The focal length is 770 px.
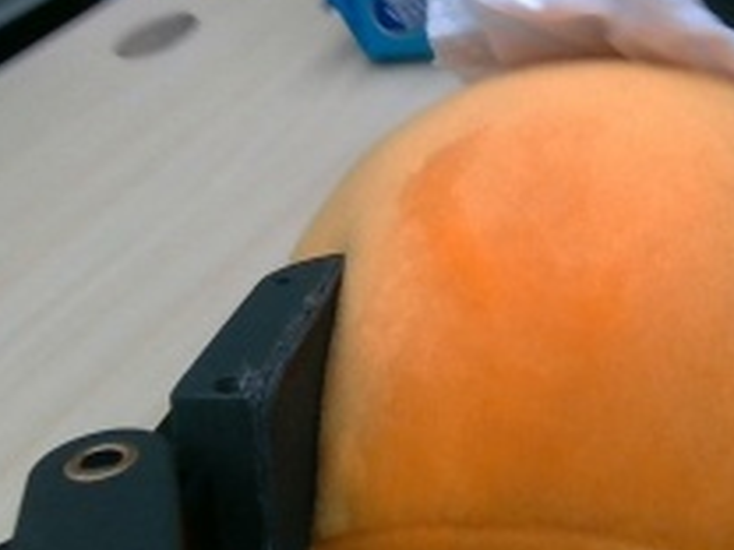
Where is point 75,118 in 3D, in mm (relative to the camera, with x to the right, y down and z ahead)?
(-144, -80, 416)

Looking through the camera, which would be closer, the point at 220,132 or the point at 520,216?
the point at 520,216

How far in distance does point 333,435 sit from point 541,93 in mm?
55

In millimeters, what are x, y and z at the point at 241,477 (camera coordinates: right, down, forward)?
(-11, 18, 70)

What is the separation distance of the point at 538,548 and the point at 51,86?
45.0 centimetres

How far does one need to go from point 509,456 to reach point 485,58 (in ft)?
0.264

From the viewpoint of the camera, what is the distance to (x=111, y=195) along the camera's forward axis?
35.0 centimetres

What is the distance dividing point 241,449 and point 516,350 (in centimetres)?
2.8

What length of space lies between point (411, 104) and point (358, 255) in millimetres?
246

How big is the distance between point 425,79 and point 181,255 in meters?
0.128

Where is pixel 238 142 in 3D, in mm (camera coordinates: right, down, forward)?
(-55, -58, 349)

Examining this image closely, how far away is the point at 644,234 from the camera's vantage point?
3.11 inches

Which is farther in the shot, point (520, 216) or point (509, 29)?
point (509, 29)

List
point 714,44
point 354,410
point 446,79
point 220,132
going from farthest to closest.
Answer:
point 220,132 > point 446,79 > point 714,44 > point 354,410

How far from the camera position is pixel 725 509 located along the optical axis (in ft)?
0.217

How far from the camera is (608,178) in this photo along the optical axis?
83 mm

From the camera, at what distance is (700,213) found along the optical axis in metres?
0.080

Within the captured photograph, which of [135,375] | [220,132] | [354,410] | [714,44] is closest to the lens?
[354,410]

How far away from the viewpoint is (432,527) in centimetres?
7.2

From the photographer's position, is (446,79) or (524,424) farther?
(446,79)

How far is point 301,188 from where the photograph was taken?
1.010ft

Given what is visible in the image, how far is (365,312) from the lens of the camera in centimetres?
8.7

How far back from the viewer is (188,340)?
0.268 metres
